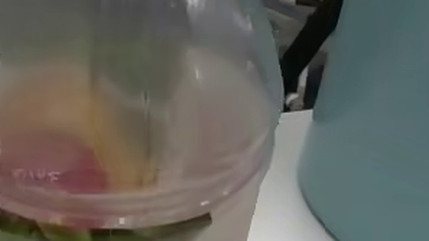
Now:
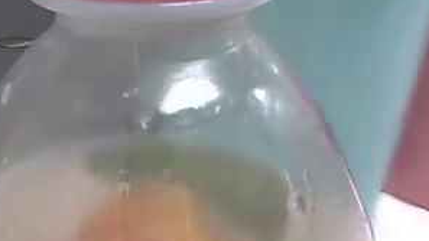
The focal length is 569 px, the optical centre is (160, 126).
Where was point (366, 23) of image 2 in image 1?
out of view
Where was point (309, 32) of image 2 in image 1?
out of view
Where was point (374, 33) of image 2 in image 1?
out of view
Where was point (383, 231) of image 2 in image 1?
out of view
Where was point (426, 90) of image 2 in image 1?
out of view
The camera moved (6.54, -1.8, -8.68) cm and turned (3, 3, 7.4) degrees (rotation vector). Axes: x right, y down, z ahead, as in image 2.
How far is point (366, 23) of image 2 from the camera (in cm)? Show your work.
Same point in image 1: out of view, so can't triangulate
Depth by eye ≈ 25.8 cm
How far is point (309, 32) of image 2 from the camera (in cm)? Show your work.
Same point in image 1: out of view, so can't triangulate
Depth by eye ≈ 26.0 cm
